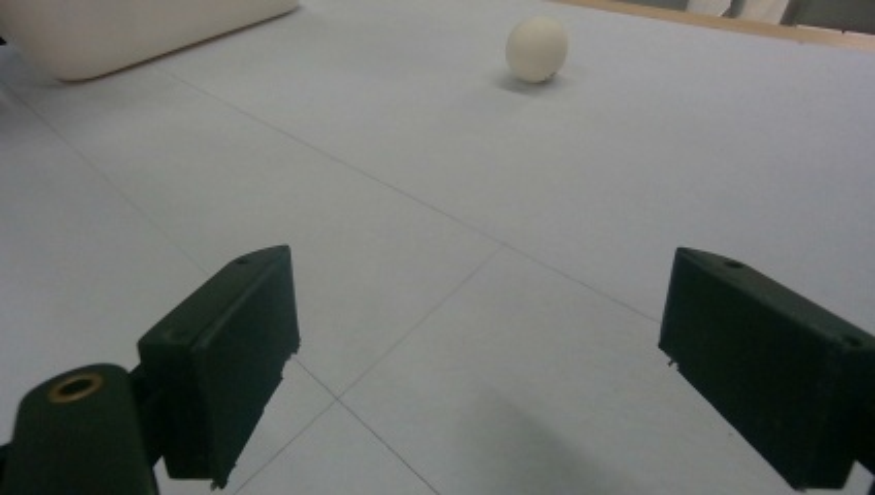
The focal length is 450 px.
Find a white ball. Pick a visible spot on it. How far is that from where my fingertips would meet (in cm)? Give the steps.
Where the fingertips would meet: pixel (472, 273), depth ≈ 11.2 cm
White ball: pixel (539, 38), depth ≈ 27.7 cm
Ahead = object depth − fingertip depth = 27.7 − 11.2 = 16.5 cm
Right of the fingertips ≈ 5.5 cm
Down from the fingertips ≈ -13.6 cm
Total distance = √(ahead² + right² + down²) = √(16.5² + 5.5² + (-13.6)²) = 22.1 cm
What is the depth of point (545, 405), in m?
0.140
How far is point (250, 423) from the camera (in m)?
0.078
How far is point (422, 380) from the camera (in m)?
0.149
